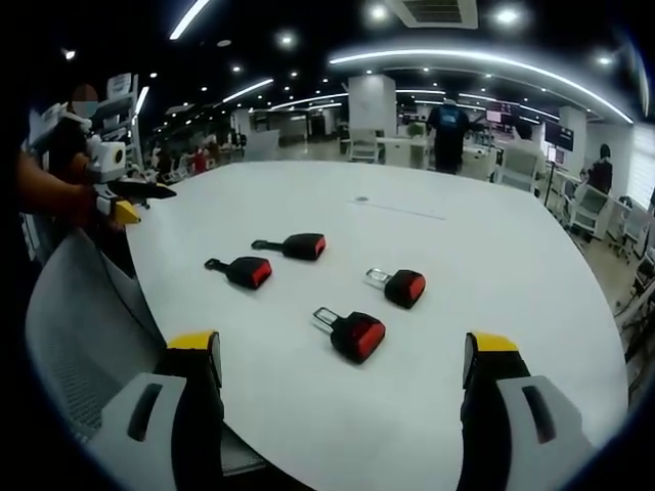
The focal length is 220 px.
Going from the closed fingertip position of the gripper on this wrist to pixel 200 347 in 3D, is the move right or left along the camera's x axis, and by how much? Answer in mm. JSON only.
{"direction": "left", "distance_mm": 49}

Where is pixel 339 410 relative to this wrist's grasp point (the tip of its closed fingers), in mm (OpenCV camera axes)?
(1, 101, 34)

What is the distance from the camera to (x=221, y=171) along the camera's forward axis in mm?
1538

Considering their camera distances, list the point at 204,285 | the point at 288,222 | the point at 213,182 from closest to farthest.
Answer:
the point at 204,285 → the point at 288,222 → the point at 213,182

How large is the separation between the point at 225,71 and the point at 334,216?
583.7cm

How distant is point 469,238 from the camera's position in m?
0.41

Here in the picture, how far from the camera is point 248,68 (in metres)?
3.77

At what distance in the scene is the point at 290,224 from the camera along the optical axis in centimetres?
52.4

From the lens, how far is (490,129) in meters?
2.63

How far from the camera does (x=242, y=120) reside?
213.25 inches

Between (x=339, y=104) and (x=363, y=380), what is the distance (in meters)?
6.56

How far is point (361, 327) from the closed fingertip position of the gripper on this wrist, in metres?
0.10

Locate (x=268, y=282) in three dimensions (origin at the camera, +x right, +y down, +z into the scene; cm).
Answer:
(-10.7, 6.9, 33.6)

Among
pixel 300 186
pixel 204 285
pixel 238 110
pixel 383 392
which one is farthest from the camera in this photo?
pixel 238 110

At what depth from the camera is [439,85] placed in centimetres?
422.2

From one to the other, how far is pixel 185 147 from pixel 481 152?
700.4 cm

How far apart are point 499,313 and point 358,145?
3548 mm

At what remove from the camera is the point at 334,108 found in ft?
17.87

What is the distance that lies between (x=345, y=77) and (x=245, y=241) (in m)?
6.10

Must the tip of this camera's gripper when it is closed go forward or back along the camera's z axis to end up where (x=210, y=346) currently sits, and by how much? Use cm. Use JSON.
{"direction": "back", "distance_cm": 6.7}

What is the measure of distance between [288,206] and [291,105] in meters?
6.33

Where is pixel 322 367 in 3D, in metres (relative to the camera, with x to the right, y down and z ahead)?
(-0.012, 0.138, 0.205)

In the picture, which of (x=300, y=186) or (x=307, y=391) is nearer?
(x=307, y=391)

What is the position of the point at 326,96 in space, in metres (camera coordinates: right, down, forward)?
(-0.211, -4.136, 5.233)

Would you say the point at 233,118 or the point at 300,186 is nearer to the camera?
the point at 300,186

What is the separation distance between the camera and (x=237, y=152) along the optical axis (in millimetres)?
4574

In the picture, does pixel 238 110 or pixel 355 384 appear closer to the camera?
pixel 355 384
